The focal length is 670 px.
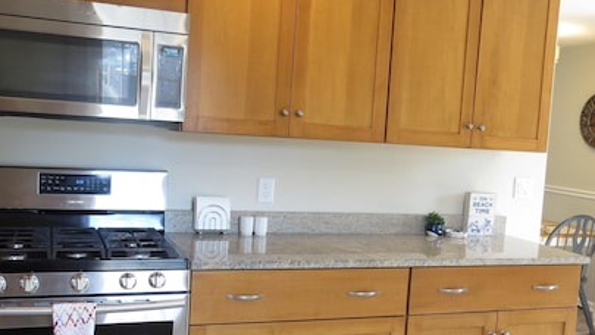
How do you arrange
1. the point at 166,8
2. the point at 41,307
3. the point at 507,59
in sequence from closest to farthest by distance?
1. the point at 41,307
2. the point at 166,8
3. the point at 507,59

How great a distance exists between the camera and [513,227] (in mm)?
3532

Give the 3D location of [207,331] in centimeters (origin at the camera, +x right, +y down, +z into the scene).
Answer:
(-32, 59, 239)

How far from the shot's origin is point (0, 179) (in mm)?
2642

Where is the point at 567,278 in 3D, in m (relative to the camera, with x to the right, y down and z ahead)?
(1.19, 0.49, 2.91)

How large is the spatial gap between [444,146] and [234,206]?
99 centimetres

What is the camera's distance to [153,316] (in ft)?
7.53

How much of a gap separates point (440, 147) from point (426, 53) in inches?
20.1

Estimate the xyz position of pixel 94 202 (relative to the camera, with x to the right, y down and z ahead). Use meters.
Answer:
(-0.83, 0.14, 2.75)

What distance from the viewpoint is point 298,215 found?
3096 millimetres

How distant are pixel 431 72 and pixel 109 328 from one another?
5.63 ft

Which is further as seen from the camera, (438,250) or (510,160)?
(510,160)

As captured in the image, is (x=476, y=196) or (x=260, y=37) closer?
(x=260, y=37)

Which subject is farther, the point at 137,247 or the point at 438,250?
the point at 438,250

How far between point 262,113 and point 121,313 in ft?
3.18

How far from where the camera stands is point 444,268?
270cm

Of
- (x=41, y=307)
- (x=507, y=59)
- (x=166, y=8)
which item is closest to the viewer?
(x=41, y=307)

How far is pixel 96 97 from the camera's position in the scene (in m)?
2.47

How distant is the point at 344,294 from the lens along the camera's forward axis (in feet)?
8.40

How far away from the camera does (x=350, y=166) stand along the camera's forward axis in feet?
10.5

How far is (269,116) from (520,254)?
1251 mm

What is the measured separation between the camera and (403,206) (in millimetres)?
3287

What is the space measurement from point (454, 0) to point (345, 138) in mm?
796
